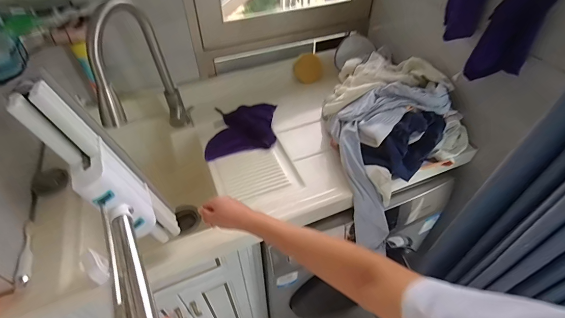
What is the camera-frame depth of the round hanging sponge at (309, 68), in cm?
117.1
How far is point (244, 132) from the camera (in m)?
0.935
